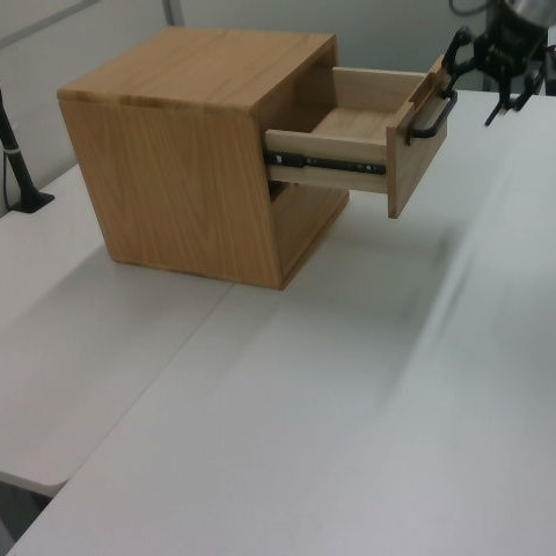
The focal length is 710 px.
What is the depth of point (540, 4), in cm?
92.0
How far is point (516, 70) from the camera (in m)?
1.014
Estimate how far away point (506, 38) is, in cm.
96.8
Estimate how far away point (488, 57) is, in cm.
101.0
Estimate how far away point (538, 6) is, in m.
0.923
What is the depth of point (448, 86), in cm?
107.1
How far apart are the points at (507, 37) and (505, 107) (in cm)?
11.3
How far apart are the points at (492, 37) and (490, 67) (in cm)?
5.4
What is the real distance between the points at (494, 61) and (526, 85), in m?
0.058
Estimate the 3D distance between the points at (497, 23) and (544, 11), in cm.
7.0
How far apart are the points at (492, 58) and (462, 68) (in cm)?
4.7
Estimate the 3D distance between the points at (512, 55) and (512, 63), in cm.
3.1
